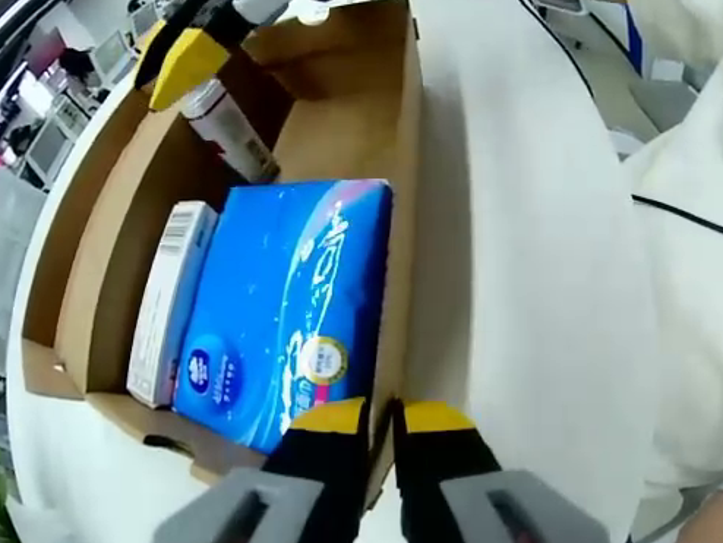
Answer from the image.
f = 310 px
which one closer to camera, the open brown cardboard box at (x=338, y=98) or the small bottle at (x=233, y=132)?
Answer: The small bottle is closer.
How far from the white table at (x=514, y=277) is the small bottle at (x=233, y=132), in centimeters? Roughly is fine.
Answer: Around 20 centimeters, point to point.
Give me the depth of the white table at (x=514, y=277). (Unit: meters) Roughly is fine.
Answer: Around 0.17 meters.
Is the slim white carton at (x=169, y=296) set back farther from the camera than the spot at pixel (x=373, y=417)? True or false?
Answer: True
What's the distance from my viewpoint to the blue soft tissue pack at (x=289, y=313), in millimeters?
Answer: About 127 millimeters from the camera.
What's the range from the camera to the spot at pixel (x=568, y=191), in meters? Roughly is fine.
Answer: The depth is 0.18 meters.
